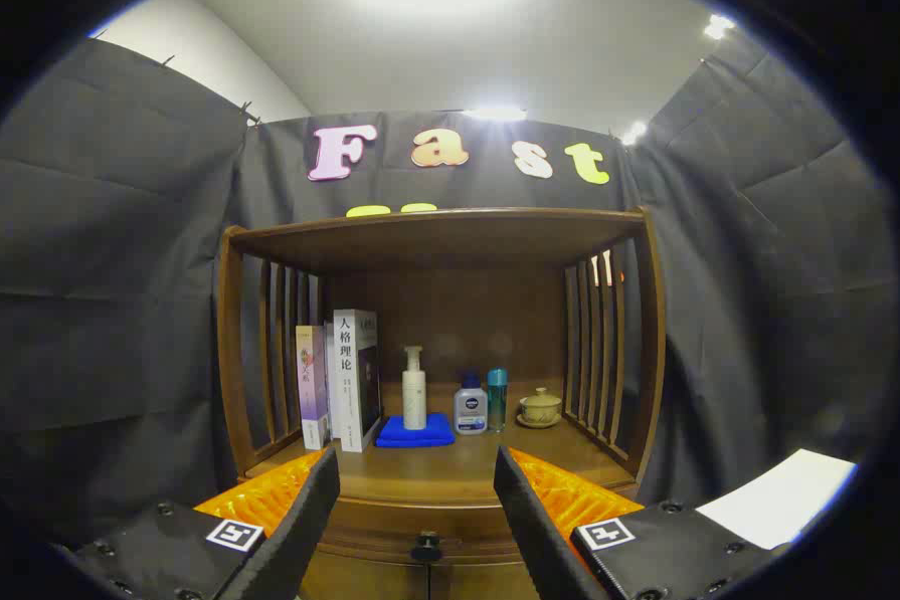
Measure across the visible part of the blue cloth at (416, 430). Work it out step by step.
True span ≈ 12.3 cm
Endpoints: (380, 430), (451, 430)
Apparent span = 451 - 380 = 71 px
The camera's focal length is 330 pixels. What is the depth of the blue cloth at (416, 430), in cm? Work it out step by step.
Distance from the camera = focal length · true span / apparent span = 330 · 12.3 / 71 = 57.2 cm
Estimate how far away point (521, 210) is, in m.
0.35
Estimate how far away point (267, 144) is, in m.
1.15
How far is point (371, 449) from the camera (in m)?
0.51
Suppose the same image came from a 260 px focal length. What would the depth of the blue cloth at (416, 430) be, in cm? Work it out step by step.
Distance from the camera = focal length · true span / apparent span = 260 · 12.3 / 71 = 45.0 cm
